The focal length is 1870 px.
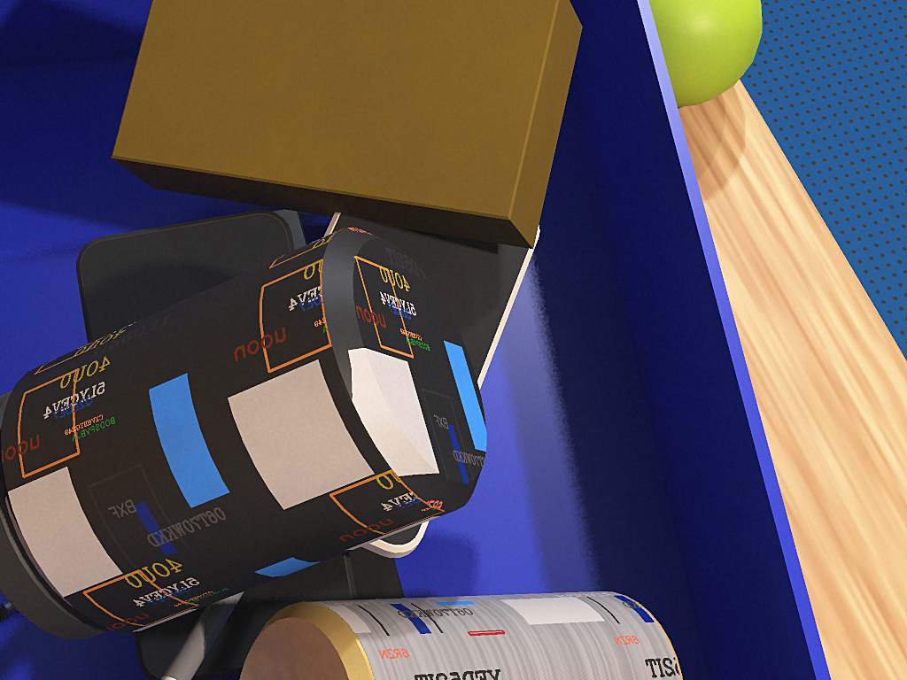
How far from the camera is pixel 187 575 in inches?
20.55

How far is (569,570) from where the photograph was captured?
68.9cm

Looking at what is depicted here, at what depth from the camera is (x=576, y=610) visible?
1.813 feet

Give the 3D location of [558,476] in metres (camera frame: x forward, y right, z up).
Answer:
(0.711, 0.040, -0.052)

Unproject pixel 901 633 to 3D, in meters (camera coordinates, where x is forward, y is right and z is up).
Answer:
(0.687, 0.164, -0.108)

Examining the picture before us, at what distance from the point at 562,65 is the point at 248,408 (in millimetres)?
197

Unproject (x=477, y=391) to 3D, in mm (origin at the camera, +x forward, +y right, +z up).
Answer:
(552, 7, -15)

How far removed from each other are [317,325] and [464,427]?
6.4cm

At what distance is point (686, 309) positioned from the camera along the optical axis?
65.7 centimetres

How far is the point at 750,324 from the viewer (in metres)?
0.76

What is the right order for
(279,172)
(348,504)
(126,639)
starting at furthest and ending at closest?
1. (126,639)
2. (279,172)
3. (348,504)

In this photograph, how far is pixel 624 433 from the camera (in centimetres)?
72.3

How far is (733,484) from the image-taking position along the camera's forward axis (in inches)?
24.19

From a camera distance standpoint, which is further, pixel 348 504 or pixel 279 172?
pixel 279 172

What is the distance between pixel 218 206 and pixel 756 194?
0.23 meters

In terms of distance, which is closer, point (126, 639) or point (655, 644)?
point (655, 644)

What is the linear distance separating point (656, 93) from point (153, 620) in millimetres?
266

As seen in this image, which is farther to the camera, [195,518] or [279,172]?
[279,172]

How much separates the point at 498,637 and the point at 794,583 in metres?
0.10

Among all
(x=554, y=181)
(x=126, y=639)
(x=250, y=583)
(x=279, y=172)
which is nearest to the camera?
(x=250, y=583)

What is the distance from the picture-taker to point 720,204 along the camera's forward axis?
2.598 ft

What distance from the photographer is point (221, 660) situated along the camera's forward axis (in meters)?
0.61

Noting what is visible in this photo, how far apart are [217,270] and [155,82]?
69mm
